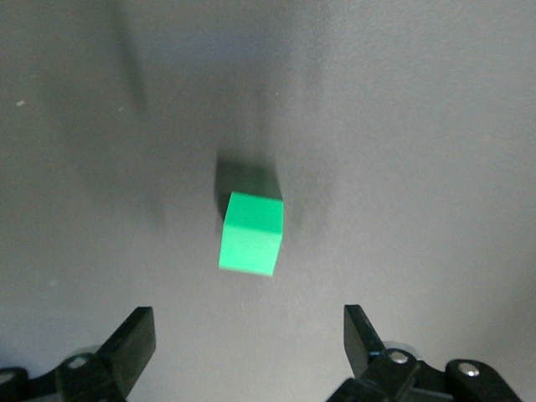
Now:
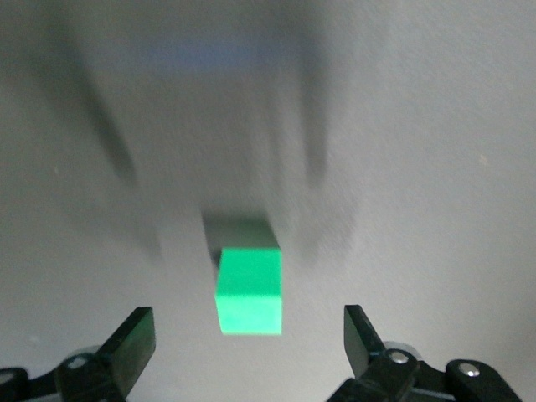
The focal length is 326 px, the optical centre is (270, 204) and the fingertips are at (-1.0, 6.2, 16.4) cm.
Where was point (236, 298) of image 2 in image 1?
[240, 230]
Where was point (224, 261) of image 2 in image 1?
[232, 202]
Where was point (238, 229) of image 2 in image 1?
[245, 177]
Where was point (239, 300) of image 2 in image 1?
[242, 233]
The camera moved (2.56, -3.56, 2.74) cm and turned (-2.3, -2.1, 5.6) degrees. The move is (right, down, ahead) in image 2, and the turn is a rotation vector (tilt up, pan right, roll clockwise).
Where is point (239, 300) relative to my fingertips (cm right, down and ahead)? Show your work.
Same point in image 1: (242, 233)
Lens distortion: small
Without the rotation = (242, 233) rotated by (2.3, 2.1, -5.6) degrees = (256, 222)
Parallax in y = 222 − 300 = -78 px
Pixels from centre = 222 − 204 = 18 px
Depth = (focal length × move down − pixels from centre × move ahead) ÷ parallax = (326 × (-3.56) − 18 × 2.74) ÷ (-78) = (-1160.56 − 49.32) ÷ (-78) = -1209.88 ÷ (-78) = 15.5 cm
Right of the camera = (x − centre x) × depth ÷ focal length = (239 − 270) × 15.5 ÷ 326 = -1.5 cm
Down from the camera = (y − centre y) × depth ÷ focal length = (300 − 204) × 15.5 ÷ 326 = 4.6 cm
Offset = (right, down, depth) − fingertips = (-1.5, 4.6, 15.5) − (-1.0, 6.2, 16.4) = (-0.5, -1.6, -0.9) cm
Between the fingers? maybe
